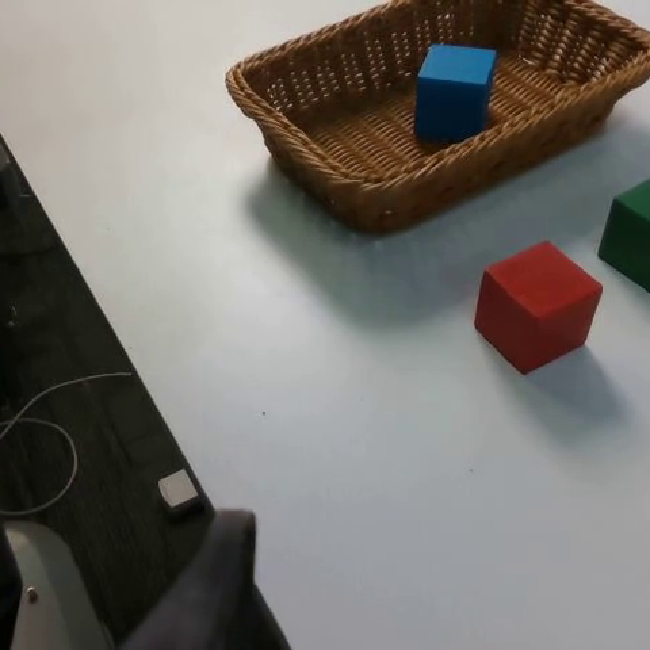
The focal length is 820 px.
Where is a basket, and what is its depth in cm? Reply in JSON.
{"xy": [371, 190], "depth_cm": 52.7}
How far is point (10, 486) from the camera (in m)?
1.320
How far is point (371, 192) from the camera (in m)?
0.528
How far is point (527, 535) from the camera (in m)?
0.427
